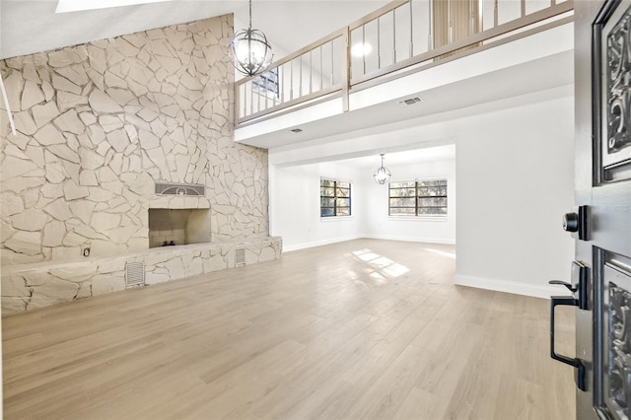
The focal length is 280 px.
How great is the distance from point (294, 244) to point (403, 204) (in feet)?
14.2

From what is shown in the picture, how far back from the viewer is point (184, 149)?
4898 mm

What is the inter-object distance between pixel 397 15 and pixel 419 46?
4.32ft

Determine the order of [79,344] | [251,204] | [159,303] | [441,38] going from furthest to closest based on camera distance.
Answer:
1. [251,204]
2. [441,38]
3. [159,303]
4. [79,344]

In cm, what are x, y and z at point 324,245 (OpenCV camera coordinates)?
(27, 101, 798)

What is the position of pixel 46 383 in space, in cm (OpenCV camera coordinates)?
(-168, 108, 173)

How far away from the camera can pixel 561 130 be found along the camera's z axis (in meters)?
3.10

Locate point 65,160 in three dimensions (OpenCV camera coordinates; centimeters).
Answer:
(-331, -66, 366)

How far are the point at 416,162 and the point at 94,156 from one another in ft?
26.4

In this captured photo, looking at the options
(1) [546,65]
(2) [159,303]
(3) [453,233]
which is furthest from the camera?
(3) [453,233]

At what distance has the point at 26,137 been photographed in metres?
3.37

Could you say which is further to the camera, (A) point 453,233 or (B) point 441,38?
(A) point 453,233

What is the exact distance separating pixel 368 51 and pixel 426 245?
17.4 feet

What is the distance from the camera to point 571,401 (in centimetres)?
150

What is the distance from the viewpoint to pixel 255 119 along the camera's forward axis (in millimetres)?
5168

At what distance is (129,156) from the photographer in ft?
14.0

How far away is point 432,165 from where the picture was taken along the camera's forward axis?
8.66 m

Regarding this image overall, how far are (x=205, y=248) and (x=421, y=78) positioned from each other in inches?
158

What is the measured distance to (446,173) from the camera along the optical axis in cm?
837

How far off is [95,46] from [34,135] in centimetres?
152

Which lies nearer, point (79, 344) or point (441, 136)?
point (79, 344)

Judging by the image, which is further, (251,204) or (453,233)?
(453,233)

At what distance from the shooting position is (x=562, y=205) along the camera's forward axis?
3.12m
